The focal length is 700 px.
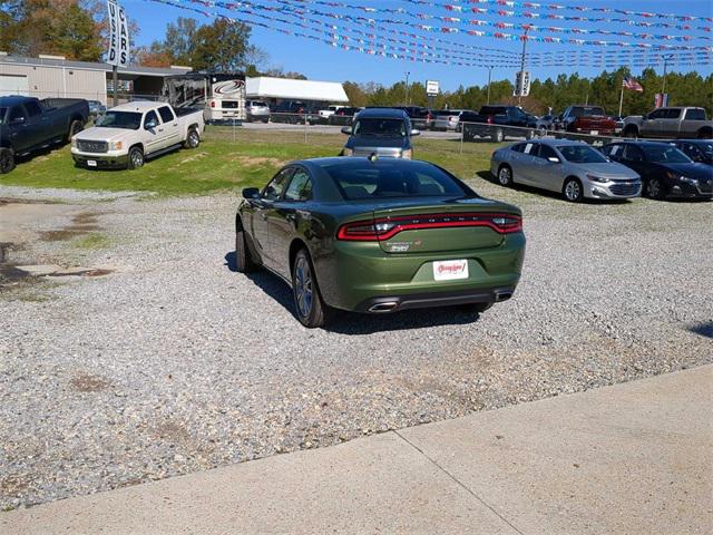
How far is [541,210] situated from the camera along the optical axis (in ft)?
51.1

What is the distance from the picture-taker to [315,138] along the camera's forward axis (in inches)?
1185

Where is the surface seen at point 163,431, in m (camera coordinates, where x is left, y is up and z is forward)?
(1.17, -0.99, 4.23)

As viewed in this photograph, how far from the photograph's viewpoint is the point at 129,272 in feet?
28.7

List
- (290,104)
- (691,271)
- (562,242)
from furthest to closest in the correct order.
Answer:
(290,104) → (562,242) → (691,271)

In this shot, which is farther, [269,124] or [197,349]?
[269,124]

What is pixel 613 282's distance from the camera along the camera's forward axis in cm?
830

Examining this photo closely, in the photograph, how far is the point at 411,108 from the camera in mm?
51375

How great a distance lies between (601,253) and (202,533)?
850 cm

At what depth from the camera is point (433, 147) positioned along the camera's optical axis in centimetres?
2750

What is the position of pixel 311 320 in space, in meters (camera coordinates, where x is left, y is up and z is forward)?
(0.40, -0.47, 6.18)

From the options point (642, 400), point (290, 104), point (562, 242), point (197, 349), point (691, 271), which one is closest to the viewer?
point (642, 400)

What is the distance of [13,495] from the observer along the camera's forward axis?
3.52m

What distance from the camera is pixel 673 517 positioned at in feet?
11.0

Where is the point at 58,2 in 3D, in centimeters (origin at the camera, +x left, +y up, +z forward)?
(3377, 2998, 7925)

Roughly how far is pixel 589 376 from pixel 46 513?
379cm

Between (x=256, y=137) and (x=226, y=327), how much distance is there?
2405 cm

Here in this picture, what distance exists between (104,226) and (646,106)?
2960 inches

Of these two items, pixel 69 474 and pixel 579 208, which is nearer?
pixel 69 474

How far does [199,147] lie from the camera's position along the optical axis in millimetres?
24047

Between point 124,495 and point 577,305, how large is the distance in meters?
5.06

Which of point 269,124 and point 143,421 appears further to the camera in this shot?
point 269,124

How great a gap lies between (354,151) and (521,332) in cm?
1193
